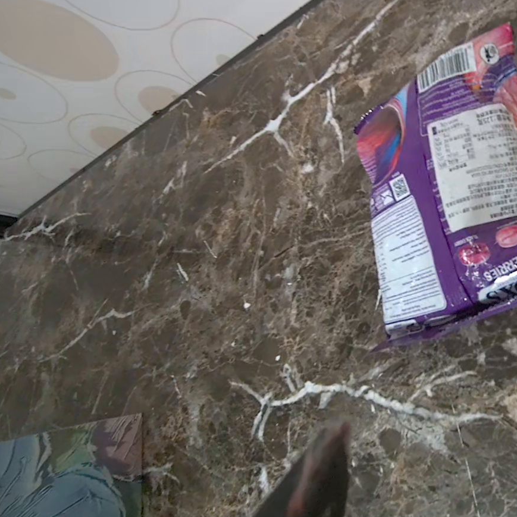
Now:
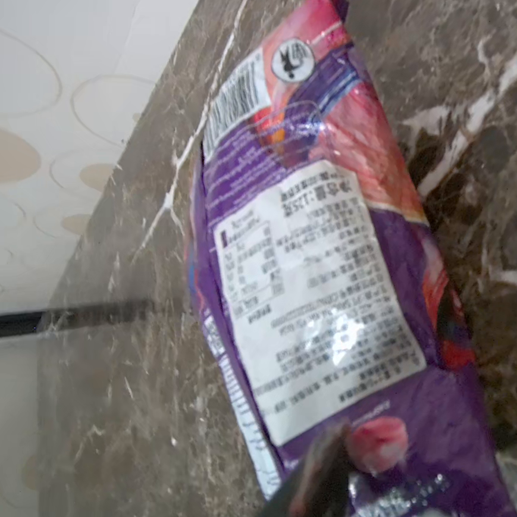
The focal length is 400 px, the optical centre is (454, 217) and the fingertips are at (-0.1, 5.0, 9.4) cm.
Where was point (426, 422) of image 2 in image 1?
out of view
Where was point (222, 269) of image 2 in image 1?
[431, 145]
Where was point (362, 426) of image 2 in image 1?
[504, 226]
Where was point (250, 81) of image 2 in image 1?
[464, 57]
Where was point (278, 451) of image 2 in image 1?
[448, 238]
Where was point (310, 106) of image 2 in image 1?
[494, 77]
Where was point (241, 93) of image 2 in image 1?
[457, 61]
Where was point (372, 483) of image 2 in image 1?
[508, 251]
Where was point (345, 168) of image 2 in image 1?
[509, 110]
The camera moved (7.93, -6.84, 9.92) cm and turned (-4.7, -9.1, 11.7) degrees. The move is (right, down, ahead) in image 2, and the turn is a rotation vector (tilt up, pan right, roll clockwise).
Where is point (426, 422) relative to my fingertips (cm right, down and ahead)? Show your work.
In image 1: out of view, so can't triangulate
Estimated depth: about 9.2 cm
Right of the camera: about -0.6 cm
Down from the camera: about 4.4 cm
From the fingertips = (right, down, depth) - fingertips = (-0.6, 4.4, 9.2) - (-0.1, 5.0, 9.4) = (-0.5, -0.6, -0.2) cm
Between the fingers? yes
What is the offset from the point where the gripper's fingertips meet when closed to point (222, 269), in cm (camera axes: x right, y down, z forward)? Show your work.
In image 1: (431, 145)
Lens distortion: small
Corrected for the turn = (431, 145) rotated by (4.7, 9.1, -11.7) degrees = (477, 110)
Parallax in x = 477 - 222 = 255 px
Pixels from centre = 477 - 454 = 23 px
Depth = (focal length * move right - pixels from centre * move ahead) / parallax = (400 * 7.93 - 23 * 9.92) / 255 = (3172 - 228.16) / 255 = 2943.84 / 255 = 11.5 cm
Right of the camera = (x - centre x) * depth / focal length = (222 - 454) * 11.5 / 400 = -6.7 cm
Down from the camera = (y - centre y) * depth / focal length = (269 - 217) * 11.5 / 400 = 1.5 cm
From the fingertips = (right, down, depth) - fingertips = (-6.7, 1.5, 11.5) - (-0.1, 5.0, 9.4) = (-6.6, -3.5, 2.1) cm
Between the fingers? no
